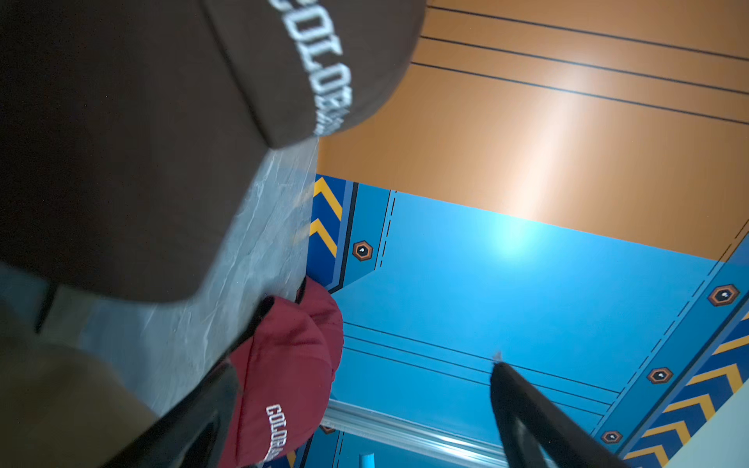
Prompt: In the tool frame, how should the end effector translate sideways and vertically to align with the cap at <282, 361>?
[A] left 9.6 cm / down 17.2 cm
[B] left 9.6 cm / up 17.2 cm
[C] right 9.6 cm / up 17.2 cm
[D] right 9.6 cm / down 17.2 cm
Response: A

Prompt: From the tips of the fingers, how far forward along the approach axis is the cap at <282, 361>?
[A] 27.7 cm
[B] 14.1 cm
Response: B

